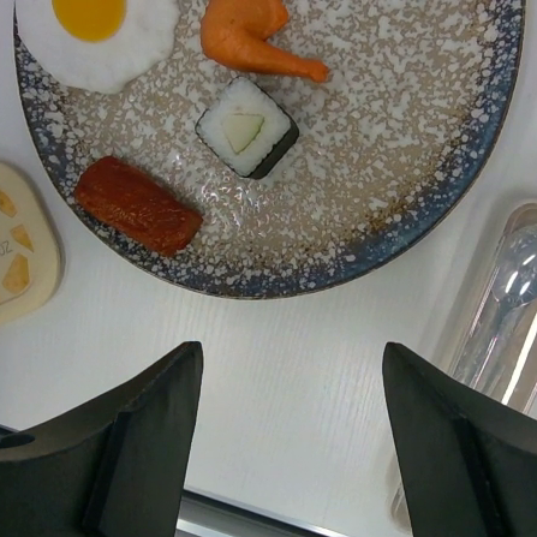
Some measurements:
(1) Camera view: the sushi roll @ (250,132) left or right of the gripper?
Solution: left
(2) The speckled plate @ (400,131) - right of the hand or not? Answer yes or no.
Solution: yes
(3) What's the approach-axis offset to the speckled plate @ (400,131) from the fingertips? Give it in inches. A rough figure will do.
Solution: 6 inches
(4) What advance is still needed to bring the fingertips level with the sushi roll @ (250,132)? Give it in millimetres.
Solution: 139 millimetres
